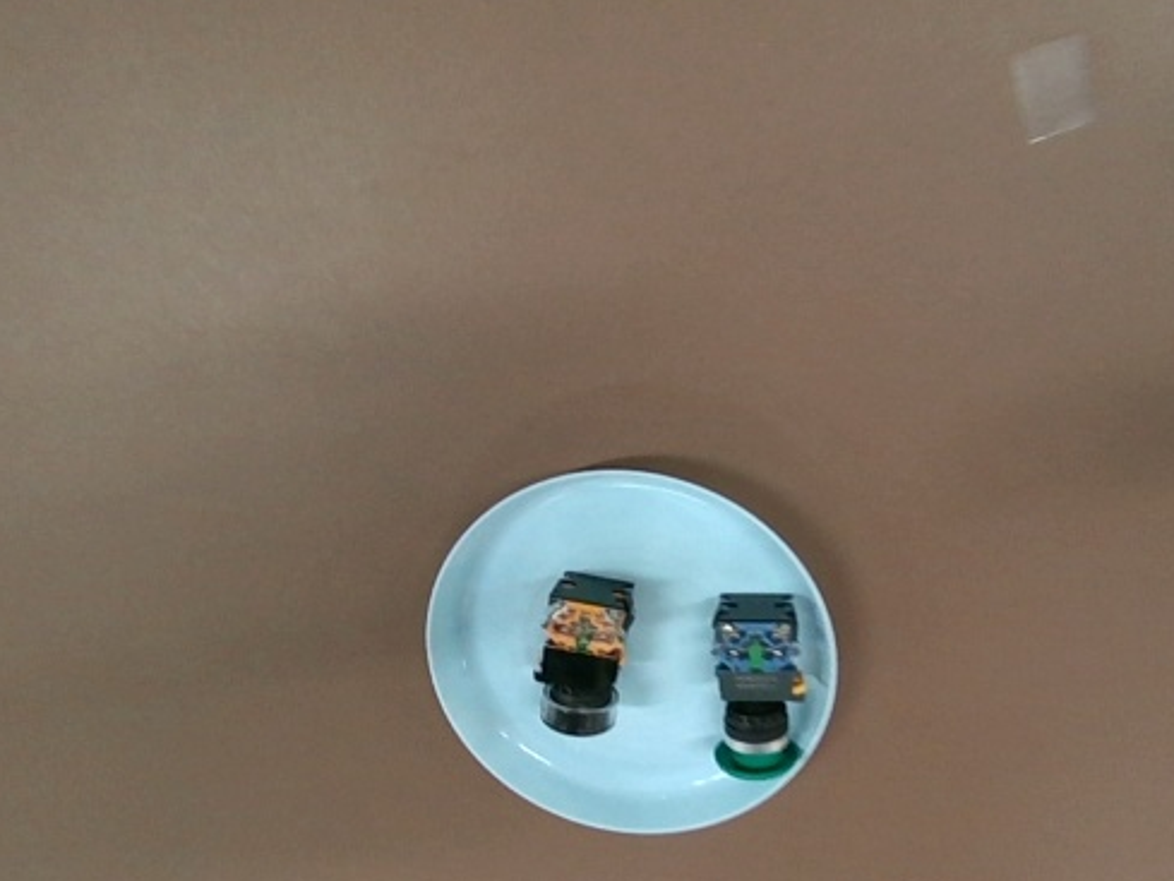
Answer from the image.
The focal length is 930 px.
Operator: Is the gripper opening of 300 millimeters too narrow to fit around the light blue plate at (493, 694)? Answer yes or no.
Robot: no
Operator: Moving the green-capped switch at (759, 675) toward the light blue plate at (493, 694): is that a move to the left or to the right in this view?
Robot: left
